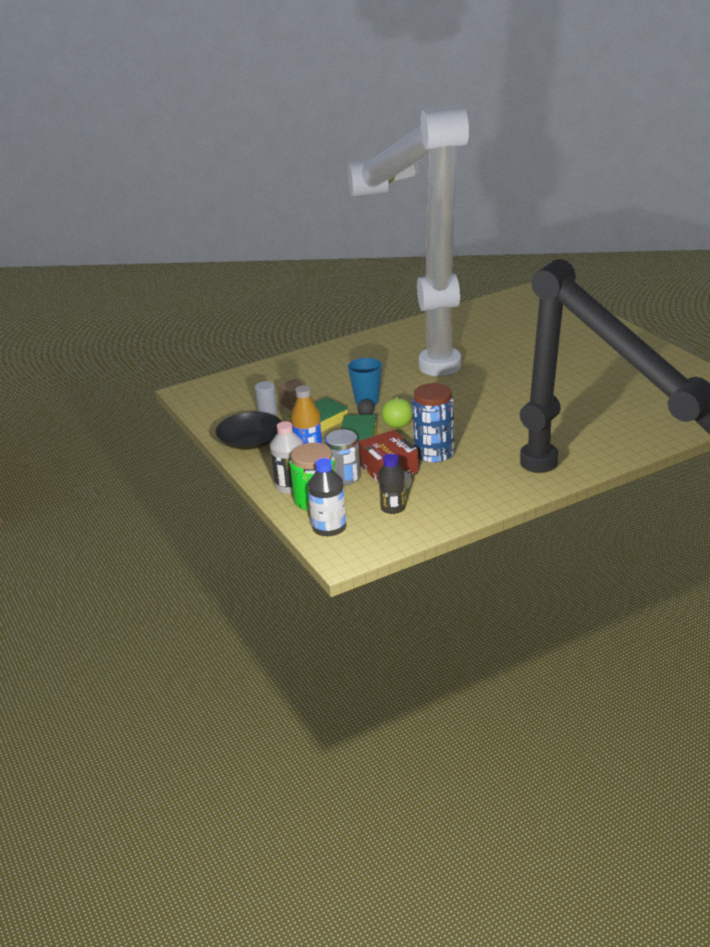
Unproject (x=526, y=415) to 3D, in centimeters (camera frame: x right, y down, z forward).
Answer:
(34.8, -11.7, 230.4)

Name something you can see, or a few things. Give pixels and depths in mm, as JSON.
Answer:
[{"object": "bottle", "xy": [326, 500], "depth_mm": 2165}, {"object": "cup", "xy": [365, 379], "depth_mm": 2595}]

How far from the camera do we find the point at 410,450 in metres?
2.344

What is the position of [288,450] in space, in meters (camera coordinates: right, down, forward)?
(-0.134, -0.046, 2.297)

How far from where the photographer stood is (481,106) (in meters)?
5.342

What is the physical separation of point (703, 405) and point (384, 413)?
760mm

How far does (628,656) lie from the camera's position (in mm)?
3140

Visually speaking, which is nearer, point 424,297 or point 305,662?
point 424,297

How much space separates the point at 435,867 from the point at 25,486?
221.8cm

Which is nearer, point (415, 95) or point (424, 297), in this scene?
point (424, 297)

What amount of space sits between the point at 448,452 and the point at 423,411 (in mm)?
119

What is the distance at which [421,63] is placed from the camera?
526.2 centimetres

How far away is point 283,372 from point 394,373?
0.913 feet

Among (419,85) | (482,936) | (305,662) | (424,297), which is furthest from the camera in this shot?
(419,85)

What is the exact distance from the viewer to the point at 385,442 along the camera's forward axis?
2378 millimetres

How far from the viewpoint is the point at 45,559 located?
371.0 centimetres

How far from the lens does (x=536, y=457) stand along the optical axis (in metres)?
2.343

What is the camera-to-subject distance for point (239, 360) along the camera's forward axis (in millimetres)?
4878
